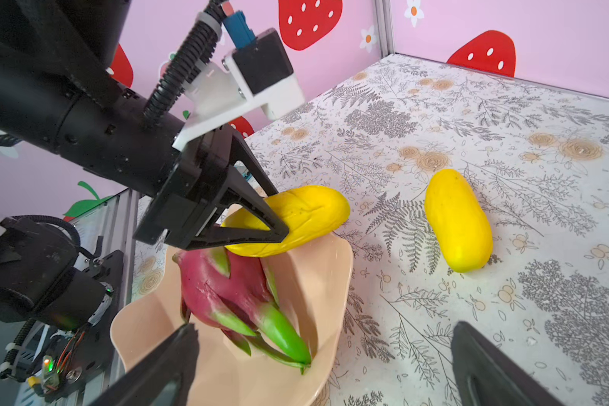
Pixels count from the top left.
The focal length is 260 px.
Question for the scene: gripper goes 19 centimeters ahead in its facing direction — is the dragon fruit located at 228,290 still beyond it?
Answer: No.
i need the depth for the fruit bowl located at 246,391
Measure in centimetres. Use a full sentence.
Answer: Looking through the camera, the fruit bowl is about 23.5 centimeters away.
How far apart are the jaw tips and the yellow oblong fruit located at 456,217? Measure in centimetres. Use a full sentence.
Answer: Measured at the fingertips, my distance to the yellow oblong fruit located at 456,217 is 21.0 centimeters.
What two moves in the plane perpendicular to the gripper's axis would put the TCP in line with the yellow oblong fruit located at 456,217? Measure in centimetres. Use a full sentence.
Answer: Aligning the claw with the yellow oblong fruit located at 456,217 in the gripper's frame takes 13.3 centimeters right and 5.1 centimeters down.
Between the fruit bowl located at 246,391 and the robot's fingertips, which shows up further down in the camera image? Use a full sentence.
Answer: In the camera image, the fruit bowl located at 246,391 appears further down.
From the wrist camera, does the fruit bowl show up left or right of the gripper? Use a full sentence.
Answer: With the gripper as reference, the fruit bowl sits to the left.
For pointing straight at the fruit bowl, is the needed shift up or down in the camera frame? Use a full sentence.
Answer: Aiming the end effector at the fruit bowl requires, in the camera image, a move down.
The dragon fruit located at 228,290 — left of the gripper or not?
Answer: Yes.
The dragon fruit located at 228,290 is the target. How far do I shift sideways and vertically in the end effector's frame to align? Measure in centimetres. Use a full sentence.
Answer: The alignment correction needed for the dragon fruit located at 228,290 in the gripper's own frame is 8.8 centimeters left and 9.9 centimeters down.
